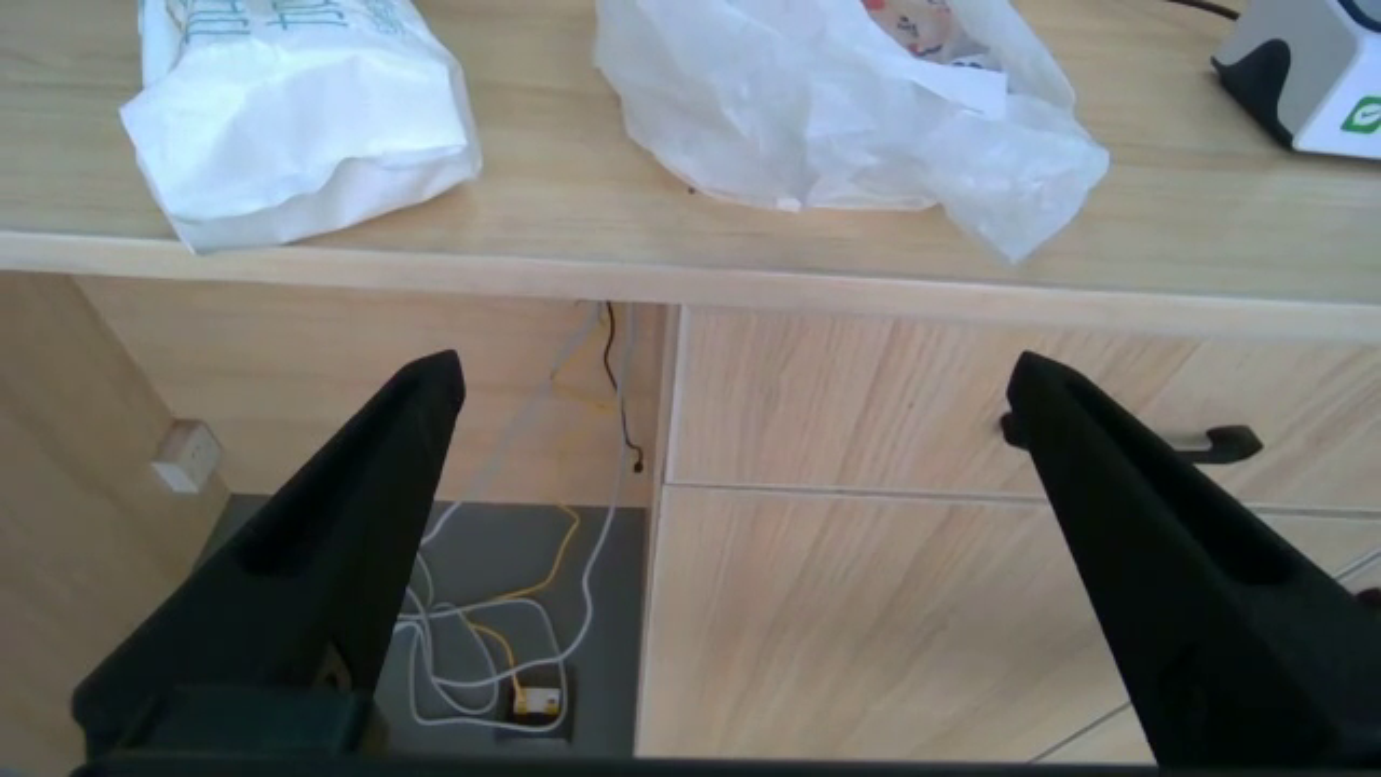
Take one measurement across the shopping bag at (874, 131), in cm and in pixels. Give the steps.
Physical span ≈ 19.1 cm
Opposite edges: (626, 131), (1086, 131)
Apparent span = 1086 − 626 = 460 px
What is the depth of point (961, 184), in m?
0.25
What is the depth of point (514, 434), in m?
1.14
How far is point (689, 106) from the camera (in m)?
0.28
